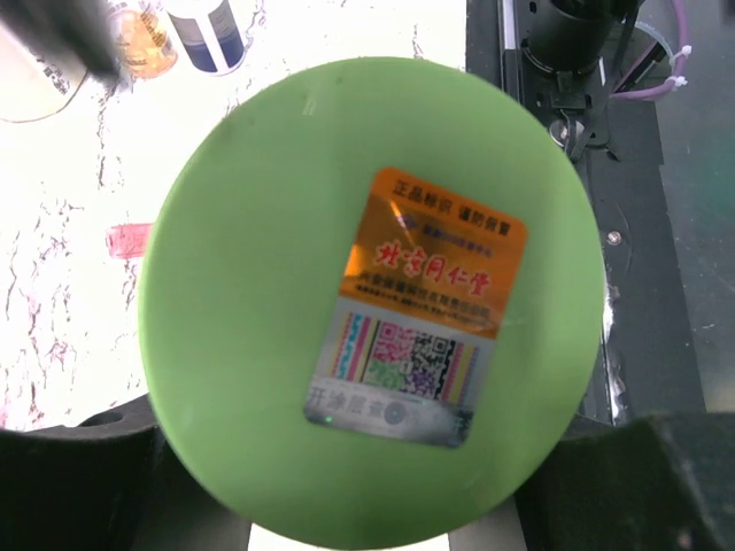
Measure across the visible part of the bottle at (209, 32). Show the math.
True size ≈ 4.8 cm
Edge pixels: (182, 42), (235, 23)
Apparent size = √((235 − 182)² + (42 − 23)²) = 56 px
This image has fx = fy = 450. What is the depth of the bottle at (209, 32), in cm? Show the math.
Depth = focal length × true size / apparent size = 450 × 4.8 / 56 = 38.6 cm
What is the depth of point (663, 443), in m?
0.034
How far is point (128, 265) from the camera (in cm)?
34.5
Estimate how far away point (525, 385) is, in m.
0.058
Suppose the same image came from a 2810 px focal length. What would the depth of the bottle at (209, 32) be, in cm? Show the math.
Depth = focal length × true size / apparent size = 2810 × 4.8 / 56 = 240.9 cm
